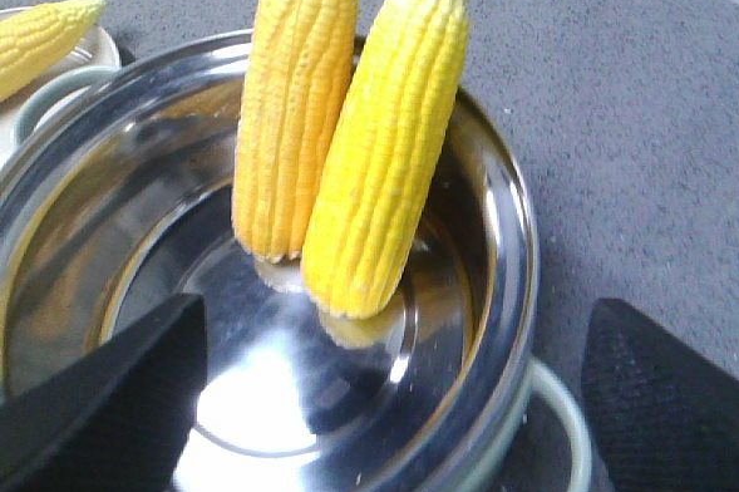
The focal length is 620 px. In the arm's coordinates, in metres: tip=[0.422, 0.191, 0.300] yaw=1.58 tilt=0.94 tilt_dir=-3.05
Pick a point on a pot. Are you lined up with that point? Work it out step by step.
Pot: pixel (397, 407)
Going straight down, the gripper lands at: (432, 448)
Gap right in the picture: about -0.020 m
Gap up in the picture: about 0.033 m
Picture right, in the arm's axes = (cos(yaw), sin(yaw)) = (cos(1.58), sin(1.58)) = (-0.009, 1.000)
Picture up, in the arm's axes = (-sin(yaw), cos(yaw)) = (-1.000, -0.009)
Move = gap right * picture right + gap up * picture up = -0.020 * (-0.009, 1.000) + 0.033 * (-1.000, -0.009) = (-0.033, -0.020) m
Goal = tip + move = (0.422, 0.191) + (-0.033, -0.020) = (0.389, 0.171) m
Distance to move = sqrt((-0.033)^2 + (-0.020)^2) = 0.039 m
Lined up (within 0.02 m)? 0.039 >= 0.02, so no
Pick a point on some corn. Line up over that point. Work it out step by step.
Corn: pixel (399, 99)
Going straight down, the gripper lands at: (432, 448)
Gap right in the picture: about -0.008 m
Gap up in the picture: about 0.124 m
Picture right, in the arm's axes = (cos(yaw), sin(yaw)) = (cos(1.58), sin(1.58)) = (-0.009, 1.000)
Picture up, in the arm's axes = (-sin(yaw), cos(yaw)) = (-1.000, -0.009)
Move = gap right * picture right + gap up * picture up = -0.008 * (-0.009, 1.000) + 0.124 * (-1.000, -0.009) = (-0.124, -0.009) m
Goal = tip + move = (0.422, 0.191) + (-0.124, -0.009) = (0.298, 0.182) m
Distance to move = sqrt((-0.124)^2 + (-0.009)^2) = 0.124 m
Lined up before moving (within 0.02 m)? 0.124 >= 0.02, so no
